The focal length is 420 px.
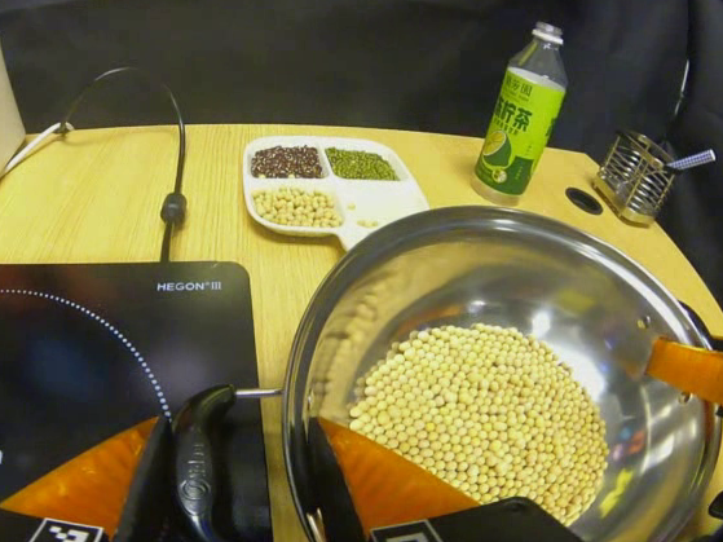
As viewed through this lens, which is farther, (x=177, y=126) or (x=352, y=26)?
(x=352, y=26)

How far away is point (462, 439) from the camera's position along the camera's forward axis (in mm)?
188

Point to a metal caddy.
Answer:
(634, 176)

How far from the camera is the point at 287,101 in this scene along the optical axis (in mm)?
526

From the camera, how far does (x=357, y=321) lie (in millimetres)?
206

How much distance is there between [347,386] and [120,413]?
0.105 m

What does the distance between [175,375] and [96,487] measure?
0.286ft

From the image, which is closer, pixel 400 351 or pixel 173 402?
pixel 173 402

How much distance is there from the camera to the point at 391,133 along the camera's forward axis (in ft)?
1.532

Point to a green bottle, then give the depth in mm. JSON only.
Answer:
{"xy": [520, 118], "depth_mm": 323}

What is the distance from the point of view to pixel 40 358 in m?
0.141

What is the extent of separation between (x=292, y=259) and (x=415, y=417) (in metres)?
0.145

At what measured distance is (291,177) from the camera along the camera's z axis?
335 millimetres

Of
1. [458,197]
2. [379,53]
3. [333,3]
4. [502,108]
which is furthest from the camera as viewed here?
[379,53]

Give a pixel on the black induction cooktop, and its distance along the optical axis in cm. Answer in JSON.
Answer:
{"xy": [8, 364], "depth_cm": 13.2}

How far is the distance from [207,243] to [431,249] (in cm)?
15.4

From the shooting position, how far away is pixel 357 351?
20.5 centimetres

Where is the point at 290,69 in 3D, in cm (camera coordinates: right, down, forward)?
(-8.1, -30.8, 49.1)

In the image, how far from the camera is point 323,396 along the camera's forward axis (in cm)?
17.9

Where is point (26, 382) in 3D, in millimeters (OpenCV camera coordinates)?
(-140, 59, 130)

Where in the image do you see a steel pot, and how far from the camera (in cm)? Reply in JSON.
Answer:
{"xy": [461, 273], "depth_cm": 24.3}
